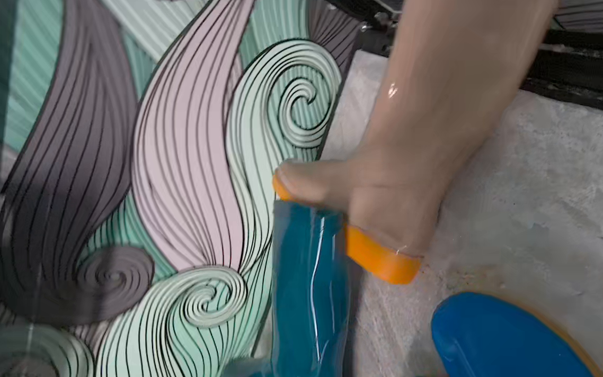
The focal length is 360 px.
the surface at 172,354 distance from lens ... 631 mm
the surface at 65,208 camera distance ... 484 mm
depth to the surface at 88,219 ... 500 mm
the surface at 151,363 z-depth ... 621 mm
the surface at 129,209 to the surface at 151,363 straight line ... 265 mm
depth offset the surface at 129,209 relative to the surface at 459,307 ... 246 mm
measured depth of the surface at 562,328 ... 238 mm
